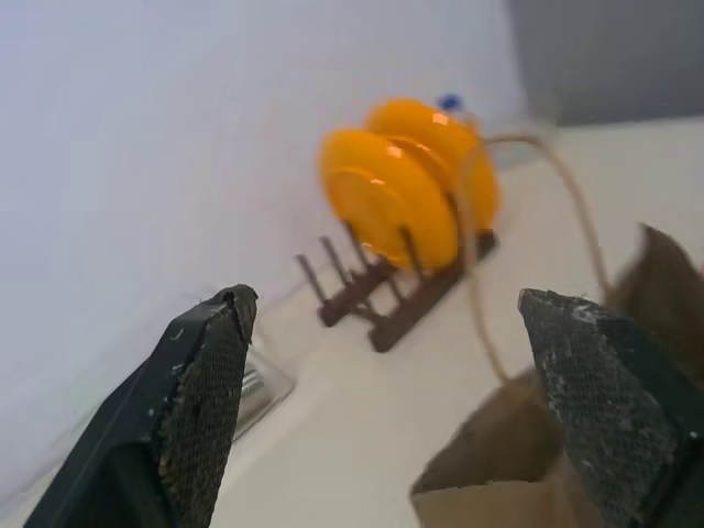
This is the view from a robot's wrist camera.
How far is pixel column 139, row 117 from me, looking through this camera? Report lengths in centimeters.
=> It's roughly 47.8 centimeters from the lens.
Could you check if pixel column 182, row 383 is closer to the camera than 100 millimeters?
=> yes
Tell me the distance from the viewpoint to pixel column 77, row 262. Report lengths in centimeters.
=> 46.9 centimeters or so.
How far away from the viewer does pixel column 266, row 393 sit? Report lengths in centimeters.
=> Roughly 43.2 centimeters from the viewpoint.
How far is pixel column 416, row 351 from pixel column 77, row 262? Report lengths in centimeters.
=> Best guess: 37.4 centimeters.
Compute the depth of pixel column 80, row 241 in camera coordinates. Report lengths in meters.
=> The camera is 0.468 meters from pixel column 80, row 241.
